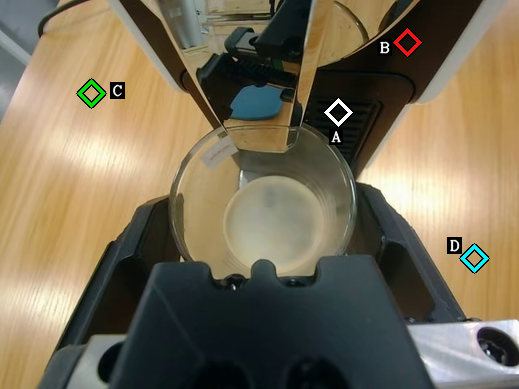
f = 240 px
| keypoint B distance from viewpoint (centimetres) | 6.3 |
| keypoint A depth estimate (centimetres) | 9.6 |
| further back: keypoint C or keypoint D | keypoint C |
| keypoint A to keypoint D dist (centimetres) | 15.7 |
